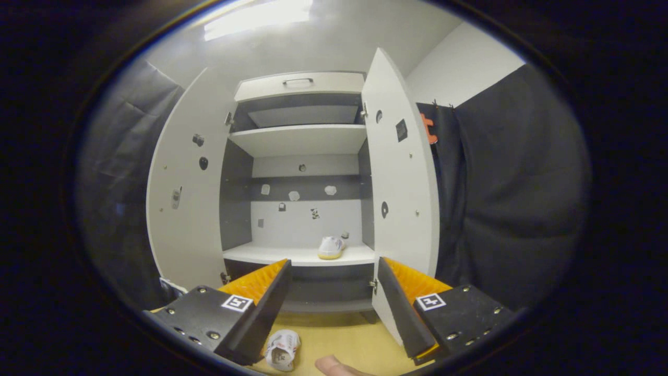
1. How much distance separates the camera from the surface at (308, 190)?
73.3 cm
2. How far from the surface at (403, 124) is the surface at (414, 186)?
12.2 cm
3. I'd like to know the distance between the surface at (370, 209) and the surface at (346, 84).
51.9 cm
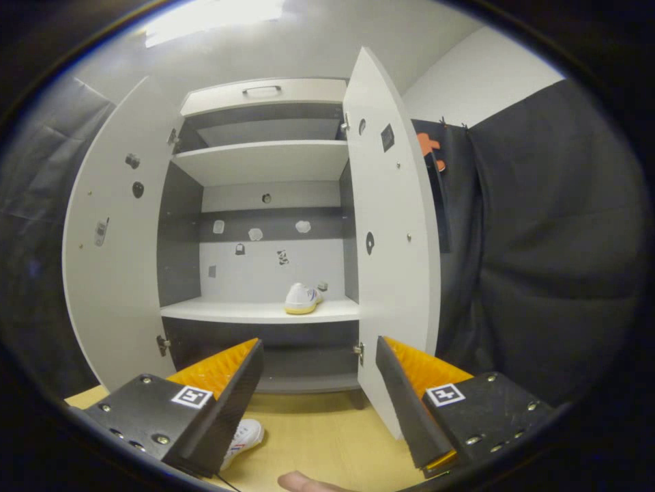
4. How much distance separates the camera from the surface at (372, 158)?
32.5 cm
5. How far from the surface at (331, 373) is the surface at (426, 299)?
39.7 cm
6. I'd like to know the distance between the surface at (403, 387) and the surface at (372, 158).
34.4 cm
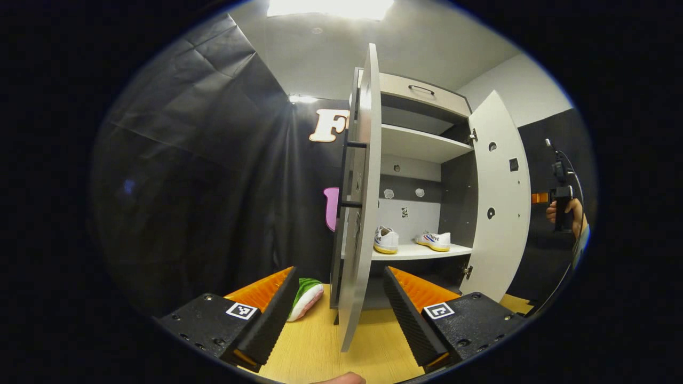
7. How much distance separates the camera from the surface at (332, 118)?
112.2 cm
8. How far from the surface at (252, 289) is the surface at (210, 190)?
60.1 cm
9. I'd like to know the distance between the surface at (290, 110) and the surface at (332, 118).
33.4 cm
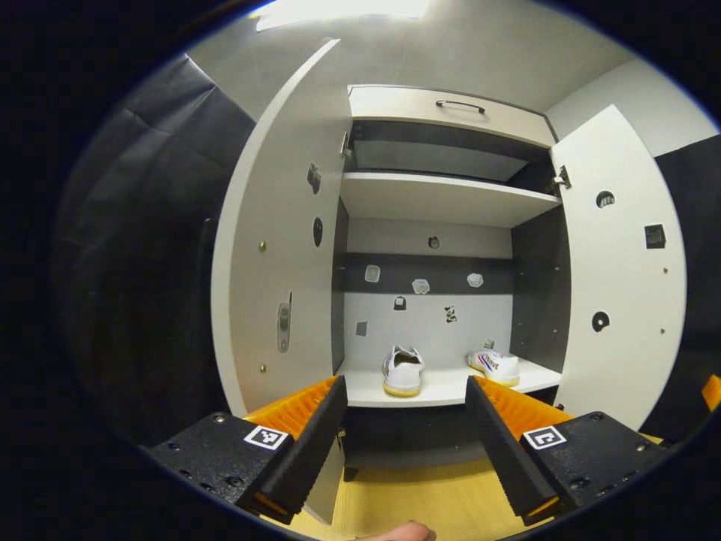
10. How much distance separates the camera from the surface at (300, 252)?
23.8 cm
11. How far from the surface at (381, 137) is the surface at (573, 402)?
77.5 cm
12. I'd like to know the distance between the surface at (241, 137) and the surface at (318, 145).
79.4 cm
